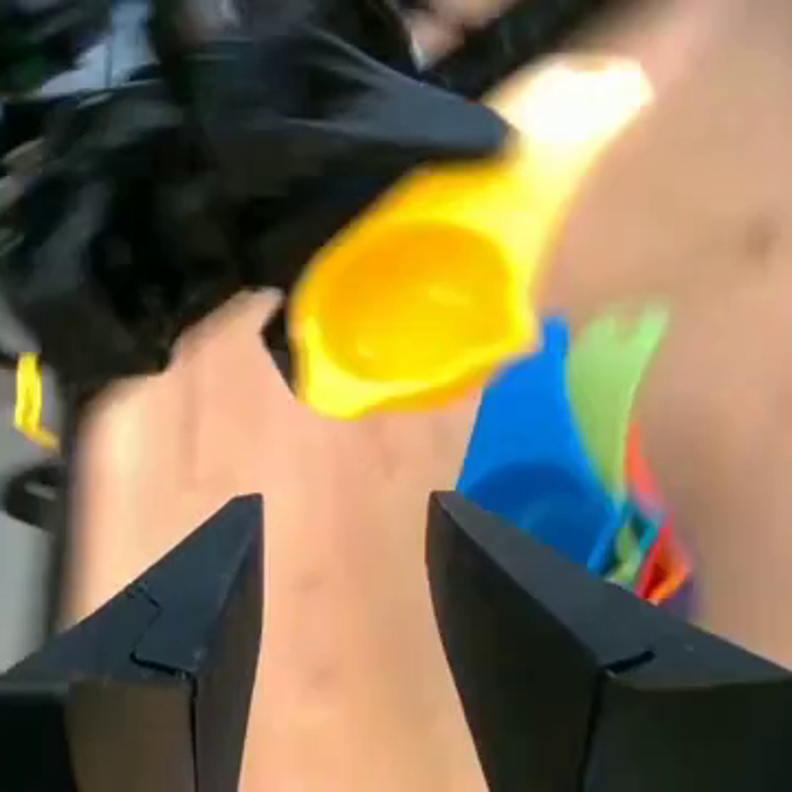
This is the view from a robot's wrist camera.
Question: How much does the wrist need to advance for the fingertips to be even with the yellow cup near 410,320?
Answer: 67 mm

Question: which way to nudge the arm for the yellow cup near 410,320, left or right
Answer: right

